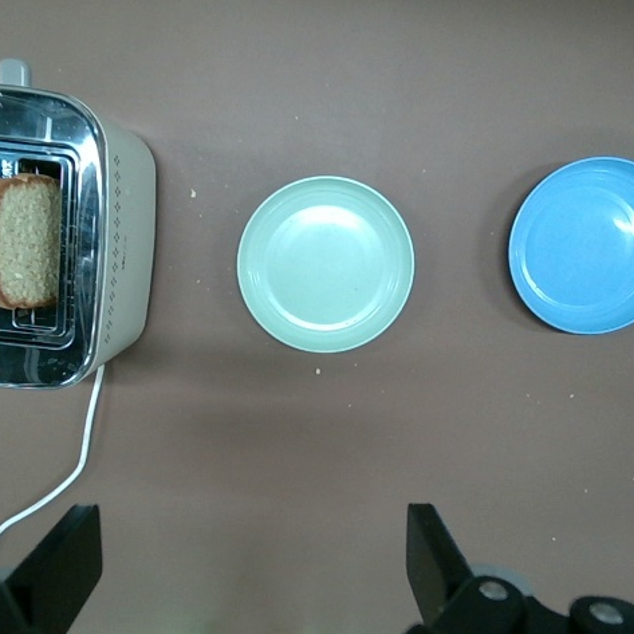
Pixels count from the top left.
<question>between the toaster and the mint-green plate at pixel x=325, y=258 which is further from camera</question>
<answer>the mint-green plate</answer>
<question>between the bread slice at pixel x=18, y=212 and the blue plate at pixel x=598, y=237 which is further from camera</question>
<answer>the blue plate</answer>
